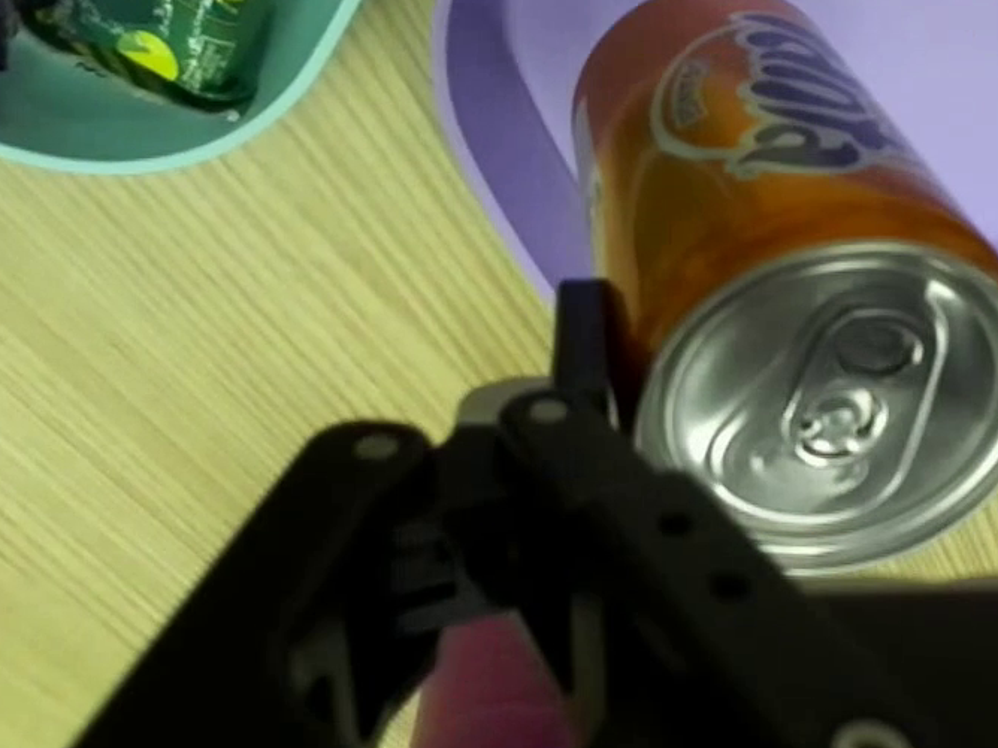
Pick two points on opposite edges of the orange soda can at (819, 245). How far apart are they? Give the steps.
Actual size ≈ 5.2 cm
Edges: (639, 392), (922, 162)
Apparent size = √((922 - 639)² + (392 - 162)²) = 365 px
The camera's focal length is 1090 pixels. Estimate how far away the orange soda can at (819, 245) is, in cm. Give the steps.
Depth = focal length · actual size / apparent size = 1090 · 5.2 / 365 = 15.5 cm
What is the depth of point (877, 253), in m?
0.136
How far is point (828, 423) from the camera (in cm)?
14.6
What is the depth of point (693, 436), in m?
0.145
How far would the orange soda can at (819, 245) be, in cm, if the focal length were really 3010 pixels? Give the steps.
Depth = focal length · actual size / apparent size = 3010 · 5.2 / 365 = 42.9 cm
